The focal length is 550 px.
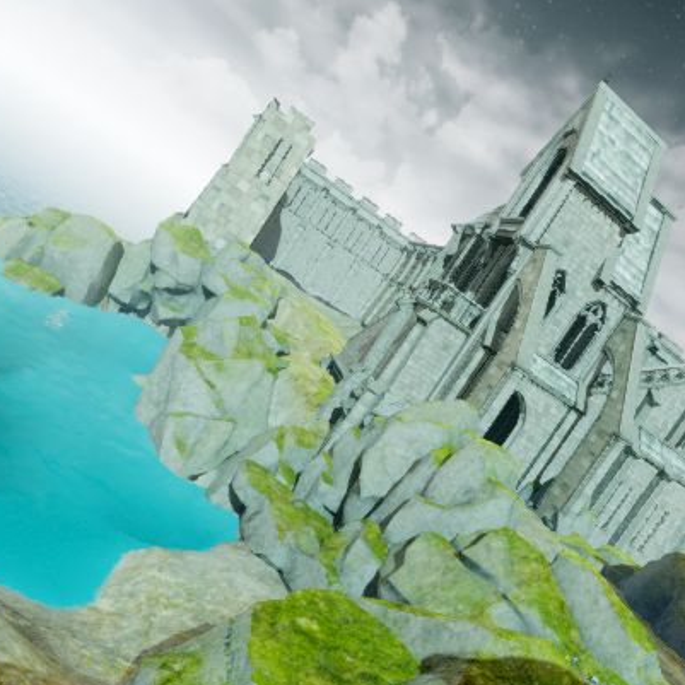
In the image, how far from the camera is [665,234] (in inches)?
1208

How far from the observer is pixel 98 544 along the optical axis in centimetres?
2118

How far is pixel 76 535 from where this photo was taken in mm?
21428

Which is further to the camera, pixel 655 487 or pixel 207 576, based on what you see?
pixel 655 487

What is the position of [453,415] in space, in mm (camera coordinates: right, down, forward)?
(4863, 3142, 23215)

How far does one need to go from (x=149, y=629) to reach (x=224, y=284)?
3142 centimetres

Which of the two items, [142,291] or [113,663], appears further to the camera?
[142,291]

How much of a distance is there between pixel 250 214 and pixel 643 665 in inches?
1647

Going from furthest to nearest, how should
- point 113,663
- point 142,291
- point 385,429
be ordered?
point 142,291
point 385,429
point 113,663

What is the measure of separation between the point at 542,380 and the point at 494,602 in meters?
16.5

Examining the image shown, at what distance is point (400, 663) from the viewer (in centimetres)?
621

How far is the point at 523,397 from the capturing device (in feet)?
94.3

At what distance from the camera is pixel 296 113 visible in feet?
152

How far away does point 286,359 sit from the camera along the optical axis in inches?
1394

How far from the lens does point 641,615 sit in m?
20.8

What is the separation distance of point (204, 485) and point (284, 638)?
22619 mm

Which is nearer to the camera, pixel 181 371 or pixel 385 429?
pixel 385 429

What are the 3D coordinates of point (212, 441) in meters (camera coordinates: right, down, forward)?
(-6.29, 4.88, 27.77)

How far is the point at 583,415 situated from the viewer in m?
31.4

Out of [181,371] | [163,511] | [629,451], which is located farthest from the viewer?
[629,451]

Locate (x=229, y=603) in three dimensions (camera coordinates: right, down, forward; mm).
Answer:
(-3610, 8567, 18384)

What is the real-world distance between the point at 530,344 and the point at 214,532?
1716 centimetres

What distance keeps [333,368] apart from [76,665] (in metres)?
25.0
